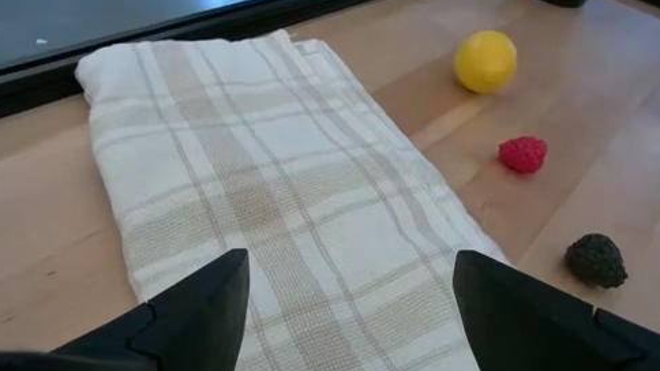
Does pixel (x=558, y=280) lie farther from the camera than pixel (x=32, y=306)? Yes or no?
yes

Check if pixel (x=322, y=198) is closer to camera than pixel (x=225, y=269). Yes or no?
no

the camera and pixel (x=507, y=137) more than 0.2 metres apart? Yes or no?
yes

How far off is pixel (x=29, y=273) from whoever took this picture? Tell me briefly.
That's 0.179 metres.

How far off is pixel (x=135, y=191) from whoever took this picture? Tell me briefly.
The depth is 0.203 metres.

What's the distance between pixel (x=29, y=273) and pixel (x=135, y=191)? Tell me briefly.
I'd say 0.056 metres.

